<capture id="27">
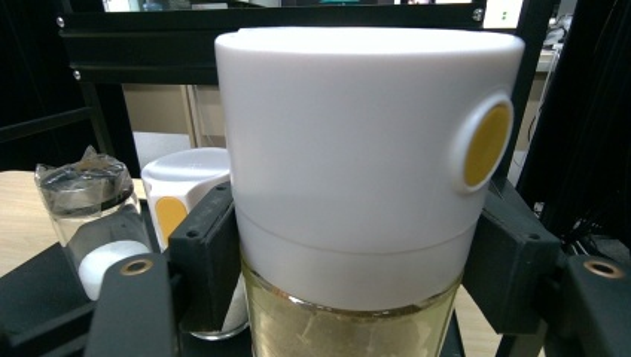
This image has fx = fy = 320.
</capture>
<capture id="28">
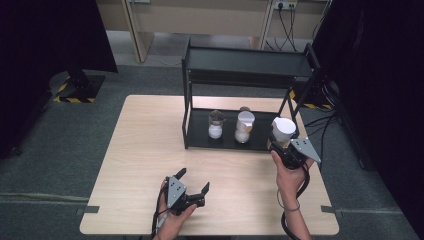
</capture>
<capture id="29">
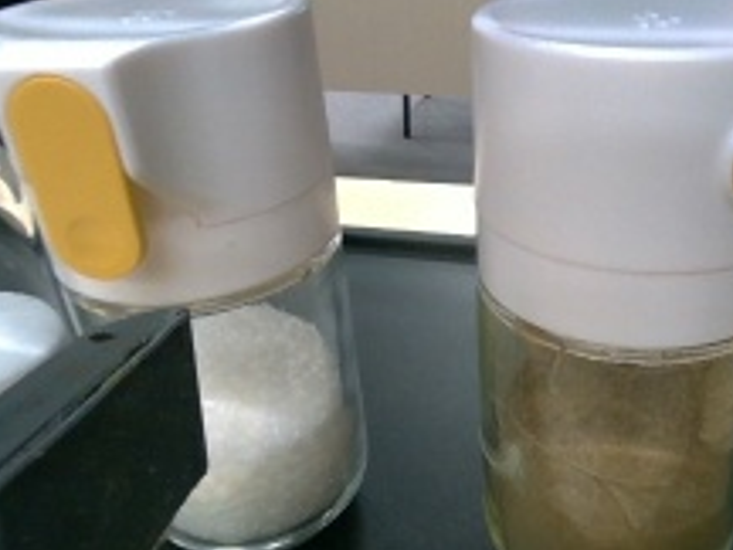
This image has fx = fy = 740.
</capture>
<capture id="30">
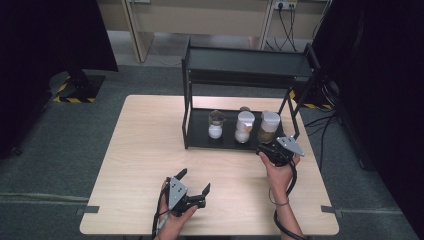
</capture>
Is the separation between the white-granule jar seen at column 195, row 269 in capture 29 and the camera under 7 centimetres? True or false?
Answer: False
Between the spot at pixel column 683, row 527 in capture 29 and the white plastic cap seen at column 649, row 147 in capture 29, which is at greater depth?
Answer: The spot at pixel column 683, row 527 in capture 29
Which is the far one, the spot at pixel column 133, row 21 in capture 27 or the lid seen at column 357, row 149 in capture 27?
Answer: The spot at pixel column 133, row 21 in capture 27
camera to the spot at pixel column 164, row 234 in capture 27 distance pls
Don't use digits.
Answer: Seventeen centimetres
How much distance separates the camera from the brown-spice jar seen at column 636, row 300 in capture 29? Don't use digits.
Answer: Eleven centimetres
